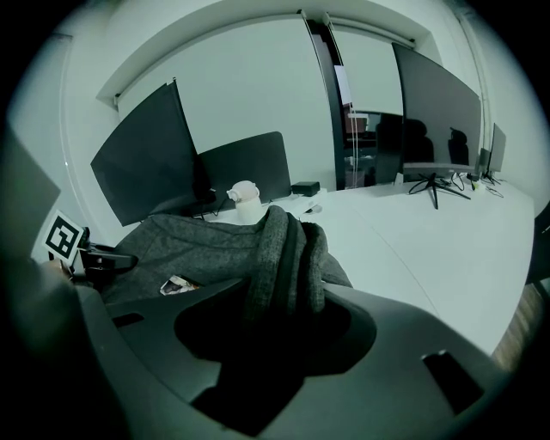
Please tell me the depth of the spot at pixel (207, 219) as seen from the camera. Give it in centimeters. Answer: about 50.8 centimeters
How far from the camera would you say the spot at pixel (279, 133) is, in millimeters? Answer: about 380 millimeters
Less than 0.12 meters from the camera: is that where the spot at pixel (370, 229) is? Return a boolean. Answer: false
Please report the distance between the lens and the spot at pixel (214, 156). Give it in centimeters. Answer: about 41.4 centimeters
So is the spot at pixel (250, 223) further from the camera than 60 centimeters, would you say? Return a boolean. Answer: false
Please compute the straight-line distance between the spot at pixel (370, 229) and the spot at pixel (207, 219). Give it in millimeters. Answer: about 561 millimeters
